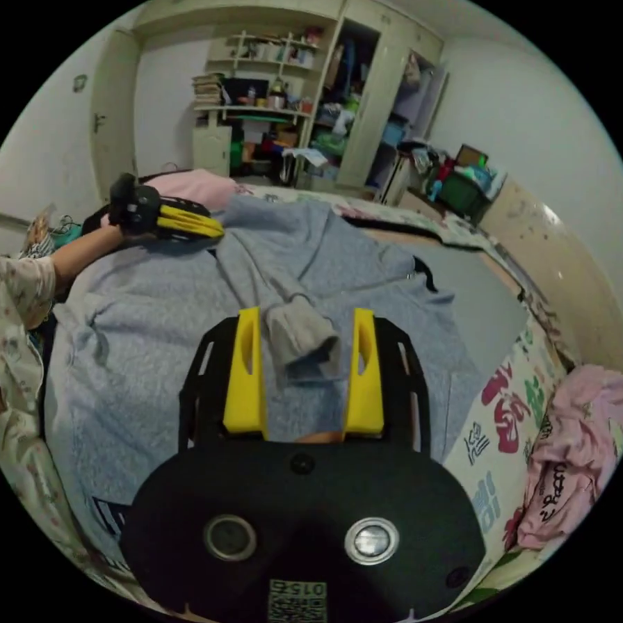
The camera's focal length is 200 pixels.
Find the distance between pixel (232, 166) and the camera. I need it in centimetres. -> Roughly 249.3 cm from the viewpoint.
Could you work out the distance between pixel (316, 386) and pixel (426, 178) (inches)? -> Just about 122.5 in.
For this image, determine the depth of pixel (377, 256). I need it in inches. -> Pixel (377, 256) sits about 23.4 in away.
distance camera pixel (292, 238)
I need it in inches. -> Close to 20.7 in.
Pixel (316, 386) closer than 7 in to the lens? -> no
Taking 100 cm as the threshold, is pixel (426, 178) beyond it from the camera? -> yes
